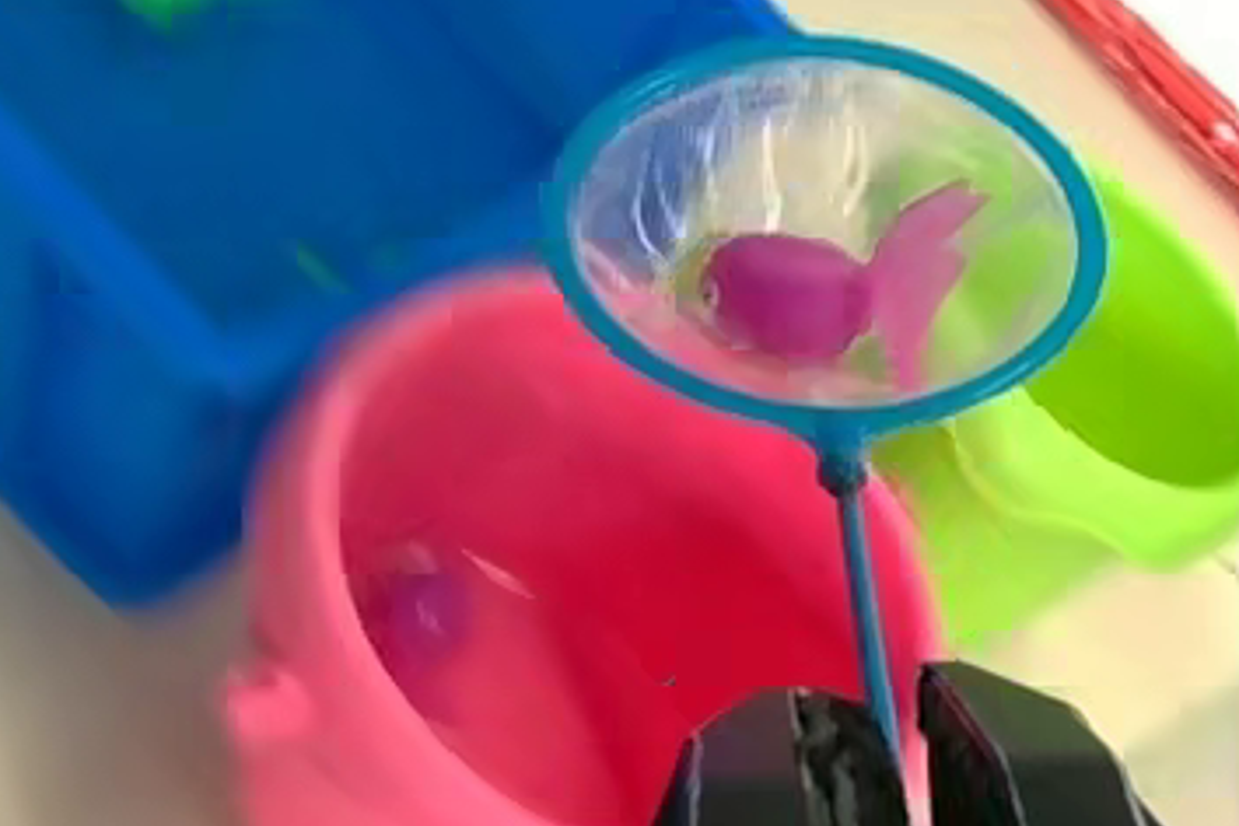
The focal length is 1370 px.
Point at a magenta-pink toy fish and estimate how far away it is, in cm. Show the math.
Location: (799, 299)
Opposite edges: (726, 241), (949, 288)
Span in pixels = sqrt((949 - 726)^2 + (288 - 241)^2) = 228 px
Real span: about 3.0 cm
Distance from the camera = focal length * real span / span in pixels = 1370 * 3.0 / 228 = 18.0 cm
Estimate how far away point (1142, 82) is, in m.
0.557
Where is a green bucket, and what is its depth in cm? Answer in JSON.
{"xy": [1079, 488], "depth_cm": 28.6}
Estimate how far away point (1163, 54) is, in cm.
57.3
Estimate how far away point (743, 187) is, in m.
0.179
